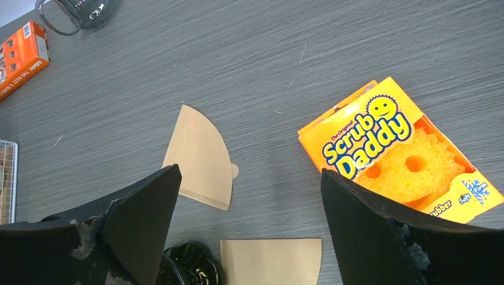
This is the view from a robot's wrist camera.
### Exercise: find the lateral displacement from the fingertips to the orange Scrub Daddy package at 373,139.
Right 11.2 cm.

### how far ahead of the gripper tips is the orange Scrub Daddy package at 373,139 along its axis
6.9 cm.

